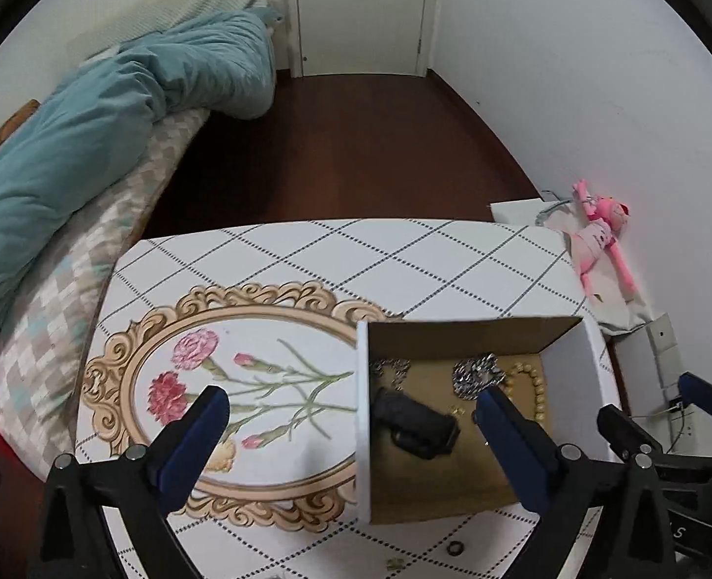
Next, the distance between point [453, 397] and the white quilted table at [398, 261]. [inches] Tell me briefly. Around 5.5 inches, point to point.
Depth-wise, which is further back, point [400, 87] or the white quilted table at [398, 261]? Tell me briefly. Point [400, 87], I'd say.
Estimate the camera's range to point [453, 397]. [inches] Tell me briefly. About 8.8 inches.
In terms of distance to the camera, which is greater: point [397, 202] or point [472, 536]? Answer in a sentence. The farther one is point [397, 202].
